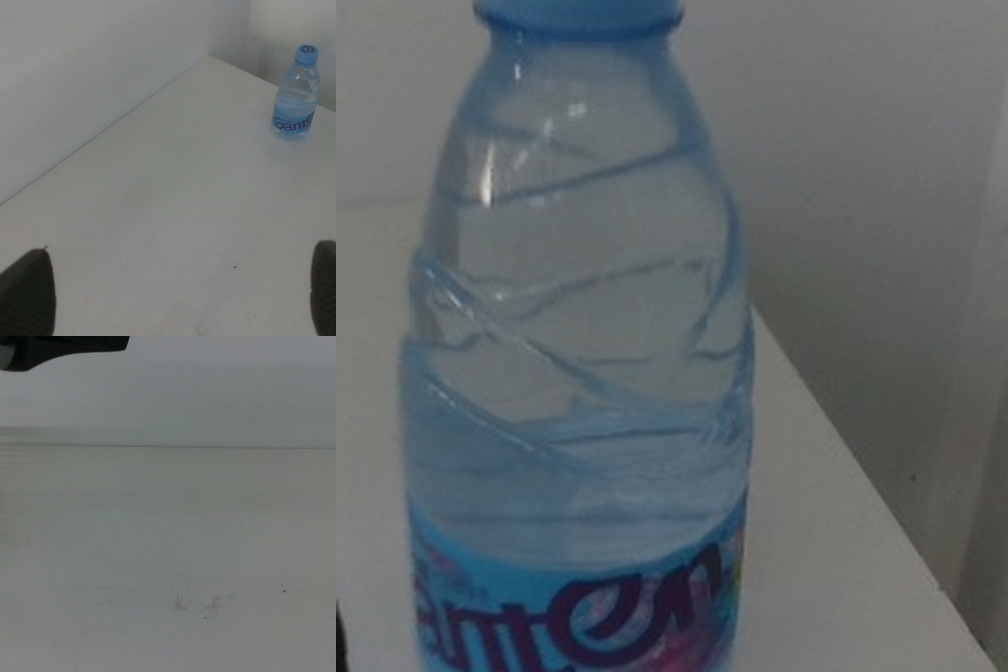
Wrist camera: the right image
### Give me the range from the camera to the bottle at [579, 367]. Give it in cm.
21

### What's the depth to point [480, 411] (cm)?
21

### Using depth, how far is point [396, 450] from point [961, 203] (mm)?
324

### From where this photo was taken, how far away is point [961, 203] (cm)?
58

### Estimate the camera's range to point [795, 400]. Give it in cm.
38

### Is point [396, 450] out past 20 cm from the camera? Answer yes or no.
yes

